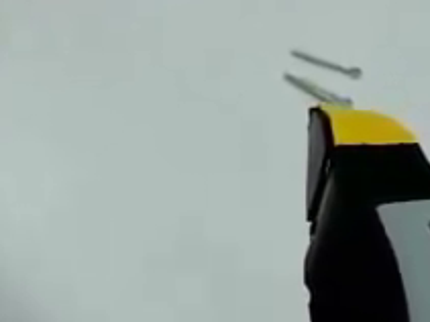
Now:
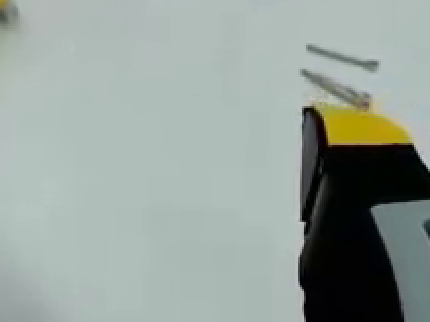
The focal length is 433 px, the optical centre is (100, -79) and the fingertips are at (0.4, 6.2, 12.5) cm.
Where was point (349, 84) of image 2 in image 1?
[332, 90]
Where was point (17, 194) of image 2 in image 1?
[9, 191]
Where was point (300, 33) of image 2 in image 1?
[287, 38]
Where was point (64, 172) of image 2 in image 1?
[55, 170]
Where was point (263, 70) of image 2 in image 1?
[251, 75]
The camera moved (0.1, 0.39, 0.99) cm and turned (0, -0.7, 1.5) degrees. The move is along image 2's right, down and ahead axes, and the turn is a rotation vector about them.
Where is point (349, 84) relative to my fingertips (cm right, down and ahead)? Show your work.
Same point in image 1: (332, 90)
Lens distortion: too large to triangulate
Depth by eye ~ 22.0 cm
Right of the camera ~ 15.2 cm
Down from the camera ~ 10.0 cm
From the fingertips = (right, down, depth) - fingertips = (15.2, 10.0, 22.0) - (0.4, 6.2, 12.5) = (14.8, 3.8, 9.5) cm
If I closed now, would that point be between the fingertips? no
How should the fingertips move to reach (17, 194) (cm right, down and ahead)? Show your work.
Same point in image 1: (9, 191)
Lens distortion: too large to triangulate
Depth by eye ~ 19.4 cm
Right of the camera ~ -4.4 cm
Down from the camera ~ 14.5 cm
From the fingertips = (right, down, depth) - fingertips = (-4.4, 14.5, 19.4) - (0.4, 6.2, 12.5) = (-4.8, 8.3, 6.9) cm
If I closed now, would that point be between the fingertips? no
